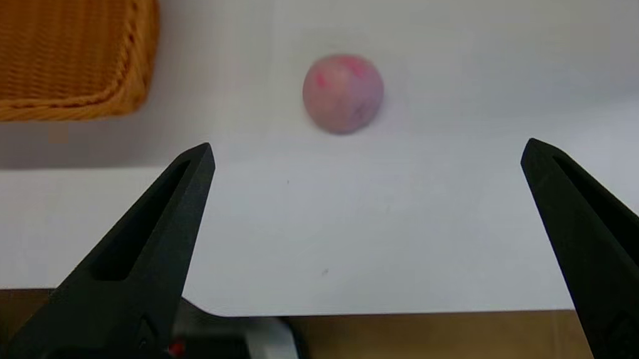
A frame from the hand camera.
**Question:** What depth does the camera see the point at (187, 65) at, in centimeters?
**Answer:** 37.1 centimeters

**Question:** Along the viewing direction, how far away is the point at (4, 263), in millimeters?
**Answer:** 339 millimeters

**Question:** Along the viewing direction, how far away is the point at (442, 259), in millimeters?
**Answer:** 324 millimeters

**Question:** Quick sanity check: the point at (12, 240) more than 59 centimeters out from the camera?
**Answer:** no

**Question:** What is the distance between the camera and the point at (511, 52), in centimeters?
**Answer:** 36.0 centimeters

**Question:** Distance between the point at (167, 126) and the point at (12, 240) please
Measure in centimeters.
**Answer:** 15.7 centimeters

